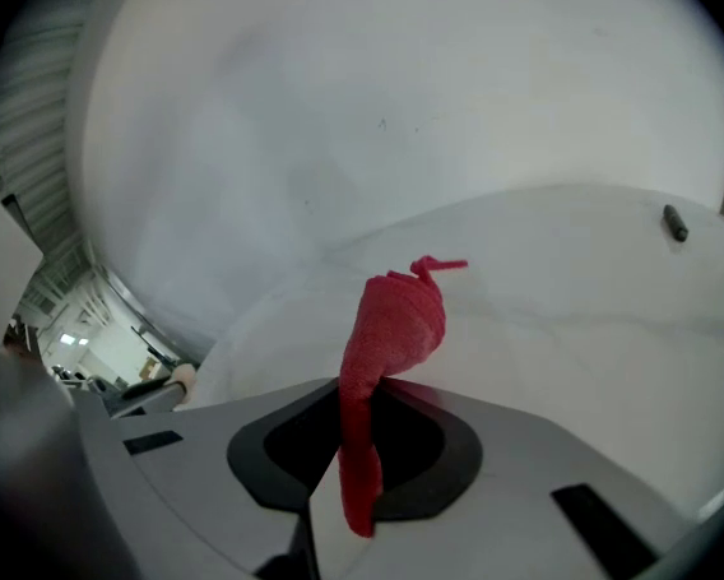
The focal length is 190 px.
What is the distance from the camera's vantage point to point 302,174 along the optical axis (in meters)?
0.39

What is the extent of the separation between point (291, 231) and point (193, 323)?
1.28m

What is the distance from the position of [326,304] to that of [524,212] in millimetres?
371

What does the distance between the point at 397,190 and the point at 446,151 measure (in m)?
0.13

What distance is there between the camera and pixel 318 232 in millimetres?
488

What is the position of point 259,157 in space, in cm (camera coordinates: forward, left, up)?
(36.5, 24.4, 31.0)

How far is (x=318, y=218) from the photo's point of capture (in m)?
0.46

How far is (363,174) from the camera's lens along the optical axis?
368 mm

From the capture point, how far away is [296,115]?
0.973 ft

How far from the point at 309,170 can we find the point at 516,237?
421 mm

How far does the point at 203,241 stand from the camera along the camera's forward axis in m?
0.58

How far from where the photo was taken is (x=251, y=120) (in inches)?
11.98

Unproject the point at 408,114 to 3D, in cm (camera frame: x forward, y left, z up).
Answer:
(27.1, -8.6, 32.4)

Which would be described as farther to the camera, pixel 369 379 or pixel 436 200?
pixel 436 200

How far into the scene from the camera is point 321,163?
0.36 metres

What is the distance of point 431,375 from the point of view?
0.17 metres

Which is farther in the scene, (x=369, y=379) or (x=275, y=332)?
(x=275, y=332)

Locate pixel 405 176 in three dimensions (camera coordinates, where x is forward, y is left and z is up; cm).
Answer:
(35.5, -9.1, 23.4)

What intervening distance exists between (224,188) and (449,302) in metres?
0.60

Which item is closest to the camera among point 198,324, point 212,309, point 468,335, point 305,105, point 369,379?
point 369,379

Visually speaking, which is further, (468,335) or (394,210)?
(394,210)

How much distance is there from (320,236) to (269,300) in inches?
8.49

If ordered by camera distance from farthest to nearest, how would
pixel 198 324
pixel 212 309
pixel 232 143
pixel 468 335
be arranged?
pixel 198 324 > pixel 212 309 > pixel 232 143 > pixel 468 335
